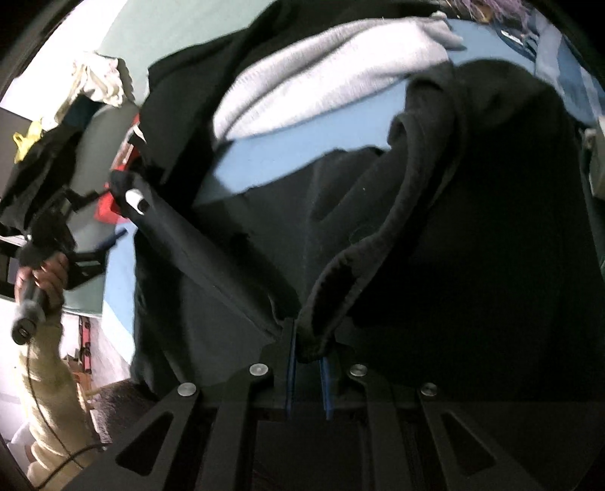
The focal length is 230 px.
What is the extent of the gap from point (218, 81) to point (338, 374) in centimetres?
31.0

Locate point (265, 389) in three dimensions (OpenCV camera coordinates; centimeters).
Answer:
(-1.3, 4.7, 7.5)

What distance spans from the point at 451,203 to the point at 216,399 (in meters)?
0.170

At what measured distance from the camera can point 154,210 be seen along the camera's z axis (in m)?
0.193

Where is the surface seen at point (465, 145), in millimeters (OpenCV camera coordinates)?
(114, -80, 118)

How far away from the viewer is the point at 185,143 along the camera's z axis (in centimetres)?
23.9

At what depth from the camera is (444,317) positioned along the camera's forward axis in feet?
0.410

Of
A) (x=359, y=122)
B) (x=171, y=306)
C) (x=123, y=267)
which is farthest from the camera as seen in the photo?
(x=123, y=267)

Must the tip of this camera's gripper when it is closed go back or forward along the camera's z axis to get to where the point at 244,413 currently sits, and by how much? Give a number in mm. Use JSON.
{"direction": "back", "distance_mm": 72}

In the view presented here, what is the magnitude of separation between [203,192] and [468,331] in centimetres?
31.0

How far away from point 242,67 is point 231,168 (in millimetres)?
133

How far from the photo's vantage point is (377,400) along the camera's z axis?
60 mm

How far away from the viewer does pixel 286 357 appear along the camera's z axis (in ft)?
0.292

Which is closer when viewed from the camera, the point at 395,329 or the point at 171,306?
the point at 395,329

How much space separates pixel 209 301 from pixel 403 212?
0.198m

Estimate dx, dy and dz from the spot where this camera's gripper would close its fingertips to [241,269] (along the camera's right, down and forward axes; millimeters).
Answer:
(-49, -29, 54)

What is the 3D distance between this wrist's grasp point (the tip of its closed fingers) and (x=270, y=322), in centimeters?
3.9

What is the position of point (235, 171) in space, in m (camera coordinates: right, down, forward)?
(-0.077, -0.103, 0.249)

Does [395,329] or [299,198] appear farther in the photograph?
[299,198]

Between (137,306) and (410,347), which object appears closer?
(410,347)

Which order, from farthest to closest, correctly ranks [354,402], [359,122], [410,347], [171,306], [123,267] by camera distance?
[123,267] → [171,306] → [359,122] → [410,347] → [354,402]

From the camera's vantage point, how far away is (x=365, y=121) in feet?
0.586

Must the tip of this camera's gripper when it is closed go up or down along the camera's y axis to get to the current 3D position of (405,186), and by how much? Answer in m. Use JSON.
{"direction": "up", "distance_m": 0.075}

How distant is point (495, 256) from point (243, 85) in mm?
291

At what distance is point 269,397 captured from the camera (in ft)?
0.228

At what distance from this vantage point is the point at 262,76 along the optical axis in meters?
0.193

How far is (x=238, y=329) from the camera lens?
19.9cm
